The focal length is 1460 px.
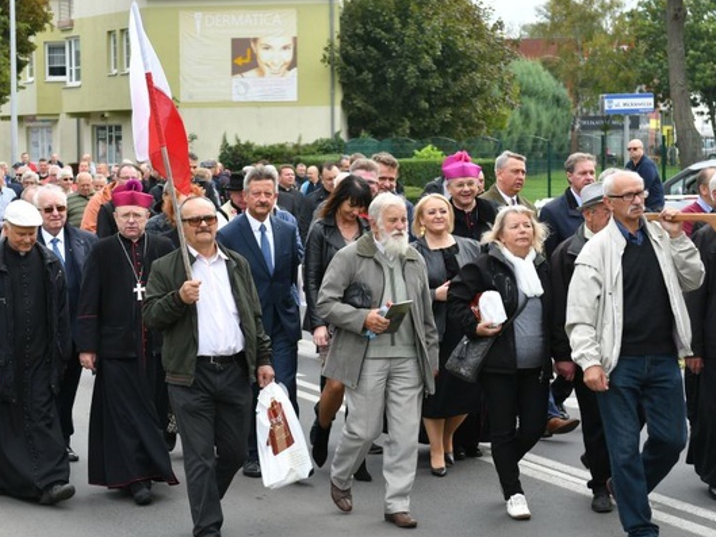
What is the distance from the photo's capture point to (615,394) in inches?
304

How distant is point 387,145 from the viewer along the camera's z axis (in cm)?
4320

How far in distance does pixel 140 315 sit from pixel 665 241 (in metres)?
3.62

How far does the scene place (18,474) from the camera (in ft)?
31.0

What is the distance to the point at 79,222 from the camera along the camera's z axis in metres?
17.1

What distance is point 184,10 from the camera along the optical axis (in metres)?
52.4

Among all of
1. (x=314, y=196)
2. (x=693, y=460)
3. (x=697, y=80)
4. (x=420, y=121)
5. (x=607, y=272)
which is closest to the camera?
(x=607, y=272)

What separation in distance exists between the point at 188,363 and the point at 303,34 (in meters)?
43.6

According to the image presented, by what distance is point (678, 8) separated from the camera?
1159 inches

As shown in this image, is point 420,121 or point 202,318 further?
point 420,121

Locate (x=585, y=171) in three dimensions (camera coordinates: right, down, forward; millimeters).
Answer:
(1800, -772, 11586)

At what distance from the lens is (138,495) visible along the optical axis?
9.42m

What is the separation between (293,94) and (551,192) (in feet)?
58.5

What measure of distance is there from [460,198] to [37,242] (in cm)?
308

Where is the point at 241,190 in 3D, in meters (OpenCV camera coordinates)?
(-0.99, -0.67, 12.40)

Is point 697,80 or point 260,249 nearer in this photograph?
point 260,249

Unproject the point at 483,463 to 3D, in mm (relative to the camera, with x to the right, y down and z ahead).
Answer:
(907, 1406, 10548)

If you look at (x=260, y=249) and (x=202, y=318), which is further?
(x=260, y=249)

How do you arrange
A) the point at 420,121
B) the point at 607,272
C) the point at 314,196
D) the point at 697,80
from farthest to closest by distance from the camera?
the point at 697,80, the point at 420,121, the point at 314,196, the point at 607,272

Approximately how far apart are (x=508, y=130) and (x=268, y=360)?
2414 inches

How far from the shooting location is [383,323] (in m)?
8.70

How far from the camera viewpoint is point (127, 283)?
9664mm

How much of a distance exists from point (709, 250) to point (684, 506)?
1.61 m
